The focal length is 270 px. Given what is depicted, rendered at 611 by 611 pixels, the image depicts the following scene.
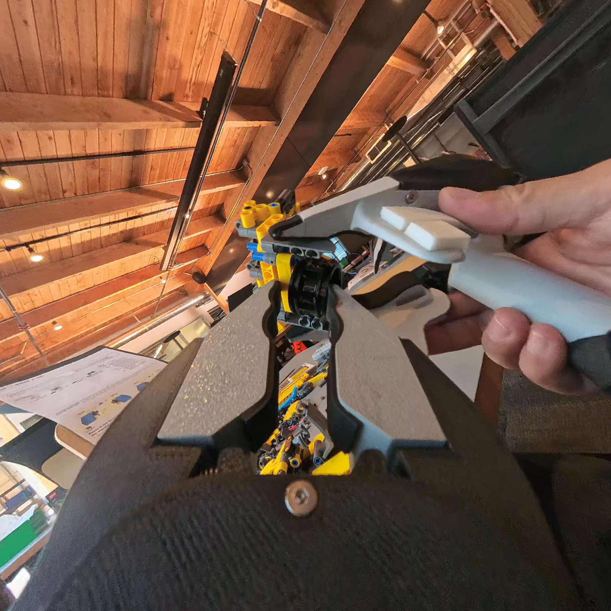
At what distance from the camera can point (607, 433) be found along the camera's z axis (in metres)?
0.744

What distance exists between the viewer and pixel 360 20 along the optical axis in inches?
122.89

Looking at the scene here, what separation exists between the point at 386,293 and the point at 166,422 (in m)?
0.144

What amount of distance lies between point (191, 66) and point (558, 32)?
3439 mm

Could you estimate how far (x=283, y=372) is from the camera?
0.900m

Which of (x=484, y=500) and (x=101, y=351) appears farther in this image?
(x=101, y=351)

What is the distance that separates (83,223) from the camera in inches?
141.81

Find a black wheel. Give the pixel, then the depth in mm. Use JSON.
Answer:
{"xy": [310, 289], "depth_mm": 135}

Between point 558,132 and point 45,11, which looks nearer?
point 558,132

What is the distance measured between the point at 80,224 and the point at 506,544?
15.766ft

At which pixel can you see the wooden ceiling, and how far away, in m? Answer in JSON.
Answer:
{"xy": [89, 95], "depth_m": 2.479}

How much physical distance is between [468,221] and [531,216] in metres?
0.023

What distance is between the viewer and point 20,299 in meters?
4.073

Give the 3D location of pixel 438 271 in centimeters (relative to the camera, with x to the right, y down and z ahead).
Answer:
(8.7, -2.2, 17.5)

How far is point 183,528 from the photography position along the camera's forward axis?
0.045m

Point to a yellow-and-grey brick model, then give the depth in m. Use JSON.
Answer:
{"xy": [272, 247], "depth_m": 0.132}

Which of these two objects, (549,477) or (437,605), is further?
(549,477)

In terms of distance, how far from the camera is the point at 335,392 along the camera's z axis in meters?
0.074

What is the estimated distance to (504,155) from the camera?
802 millimetres

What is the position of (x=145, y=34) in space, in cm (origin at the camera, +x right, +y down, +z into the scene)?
(-139.0, -234.9, 236.4)
